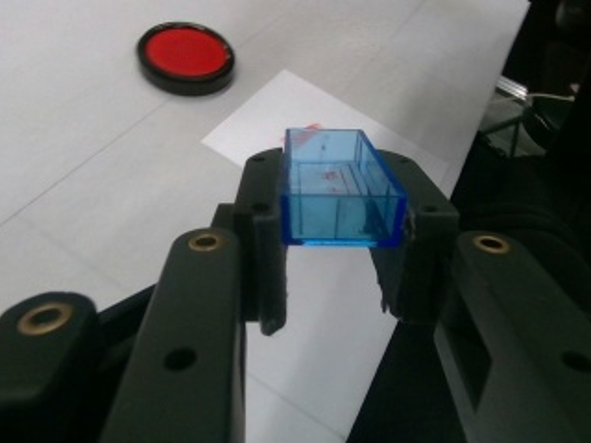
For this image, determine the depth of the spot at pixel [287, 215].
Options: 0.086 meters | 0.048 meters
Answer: 0.086 meters
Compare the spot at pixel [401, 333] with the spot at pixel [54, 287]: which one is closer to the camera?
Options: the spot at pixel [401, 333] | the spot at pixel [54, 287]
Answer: the spot at pixel [54, 287]
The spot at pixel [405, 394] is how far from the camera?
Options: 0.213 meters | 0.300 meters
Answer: 0.213 meters
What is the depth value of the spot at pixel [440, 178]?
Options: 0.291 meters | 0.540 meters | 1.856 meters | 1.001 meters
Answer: 0.291 meters
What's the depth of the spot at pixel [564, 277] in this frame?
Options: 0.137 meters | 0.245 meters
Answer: 0.245 meters
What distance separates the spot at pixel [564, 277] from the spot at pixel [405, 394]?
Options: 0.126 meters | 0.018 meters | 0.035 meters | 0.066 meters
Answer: 0.126 meters
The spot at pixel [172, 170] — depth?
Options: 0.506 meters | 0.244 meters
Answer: 0.244 meters
